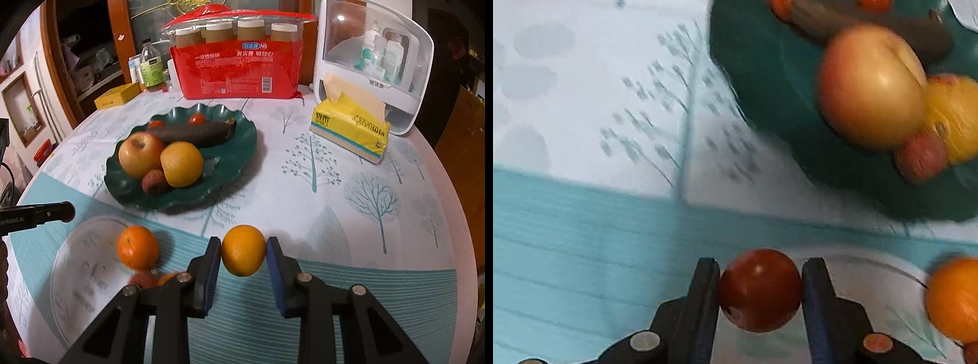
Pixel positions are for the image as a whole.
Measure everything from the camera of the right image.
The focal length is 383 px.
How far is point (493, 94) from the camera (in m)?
0.184
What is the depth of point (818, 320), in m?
0.086
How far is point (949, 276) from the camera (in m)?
0.170
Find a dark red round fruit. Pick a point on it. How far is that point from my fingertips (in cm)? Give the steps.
Where the fingertips would meet: pixel (753, 274), depth ≈ 13.1 cm
Dark red round fruit: pixel (760, 289), depth ≈ 10.7 cm
Ahead = object depth - fingertip depth = 10.7 - 13.1 = -2.4 cm
Right of the fingertips ≈ 0.2 cm
Down from the fingertips ≈ -0.2 cm
Total distance = √(ahead² + right² + down²) = √((-2.4)² + 0.2² + (-0.2)²) = 2.4 cm
